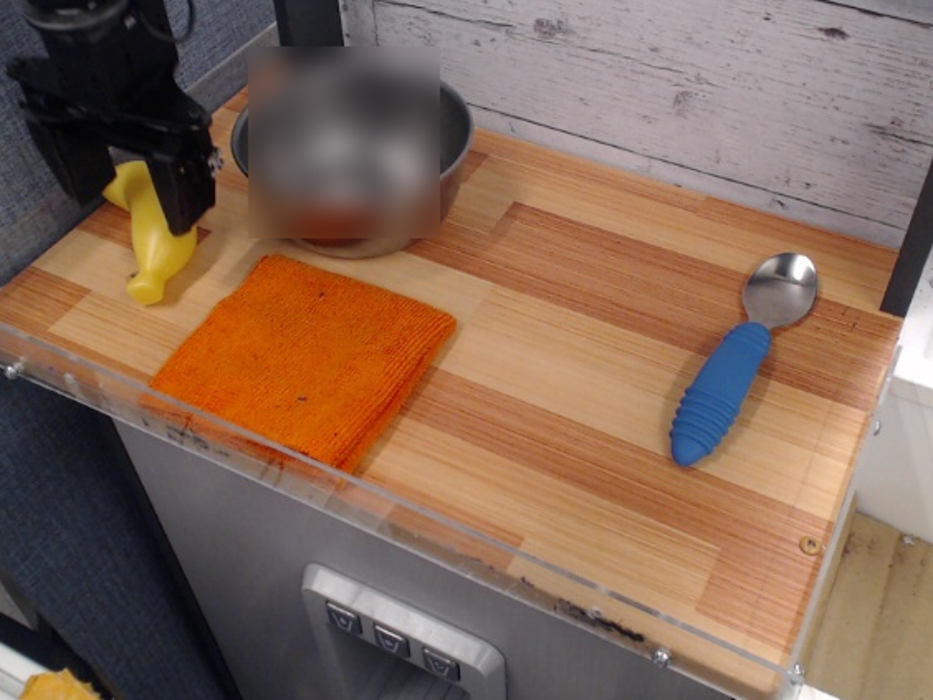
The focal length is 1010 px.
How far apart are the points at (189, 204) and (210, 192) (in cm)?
1.2
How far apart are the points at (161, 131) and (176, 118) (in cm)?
2.7
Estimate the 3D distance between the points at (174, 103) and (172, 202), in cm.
4.5
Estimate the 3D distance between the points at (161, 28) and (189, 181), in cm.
6.6
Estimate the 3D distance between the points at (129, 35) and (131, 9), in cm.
1.1
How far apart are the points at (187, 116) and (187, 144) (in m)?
0.016
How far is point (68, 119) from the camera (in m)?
0.450
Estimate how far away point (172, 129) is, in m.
0.433
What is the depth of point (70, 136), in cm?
45.9
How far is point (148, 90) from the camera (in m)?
0.434
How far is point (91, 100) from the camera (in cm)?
42.3
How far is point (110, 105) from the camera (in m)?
0.421
